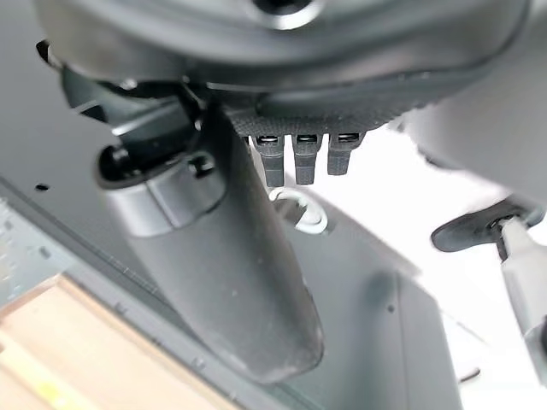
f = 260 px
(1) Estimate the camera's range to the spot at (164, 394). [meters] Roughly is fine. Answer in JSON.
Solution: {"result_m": 0.27}
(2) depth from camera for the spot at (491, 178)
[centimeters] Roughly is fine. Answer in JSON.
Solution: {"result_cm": 15}
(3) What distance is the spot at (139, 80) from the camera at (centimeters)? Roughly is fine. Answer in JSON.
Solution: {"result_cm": 5}
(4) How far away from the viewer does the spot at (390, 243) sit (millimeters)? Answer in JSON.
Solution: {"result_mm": 605}
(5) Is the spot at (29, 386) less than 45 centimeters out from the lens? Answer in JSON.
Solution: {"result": true}
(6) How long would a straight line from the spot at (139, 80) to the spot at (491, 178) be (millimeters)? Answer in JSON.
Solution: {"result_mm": 182}
